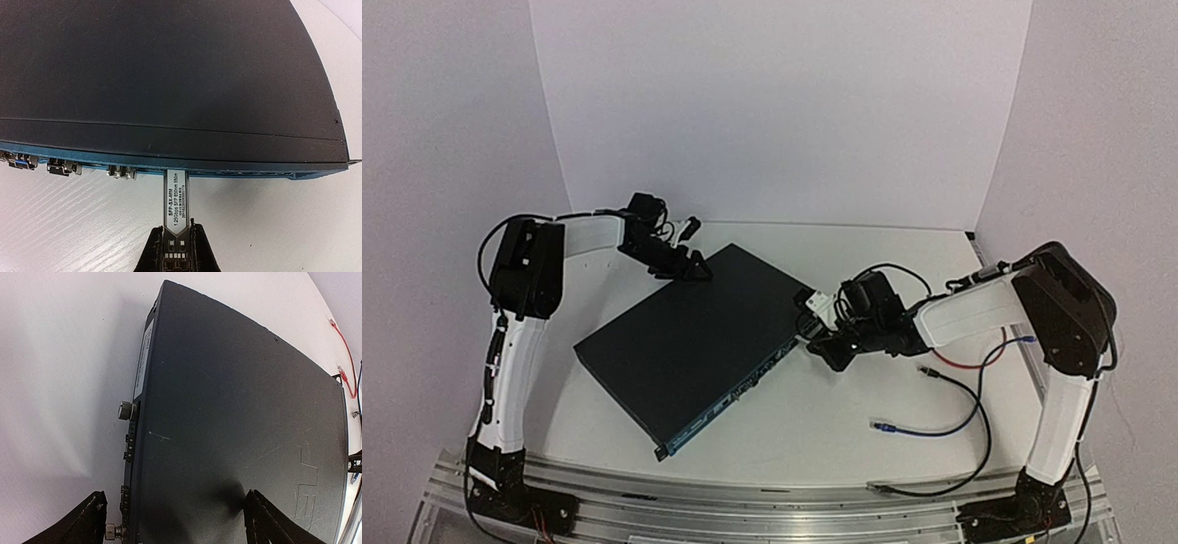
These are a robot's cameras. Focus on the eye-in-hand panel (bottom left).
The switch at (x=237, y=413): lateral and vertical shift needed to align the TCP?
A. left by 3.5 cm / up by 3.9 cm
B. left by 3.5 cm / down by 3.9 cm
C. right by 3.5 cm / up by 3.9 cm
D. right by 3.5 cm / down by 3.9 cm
C
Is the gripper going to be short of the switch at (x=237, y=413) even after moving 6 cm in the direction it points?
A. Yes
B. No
B
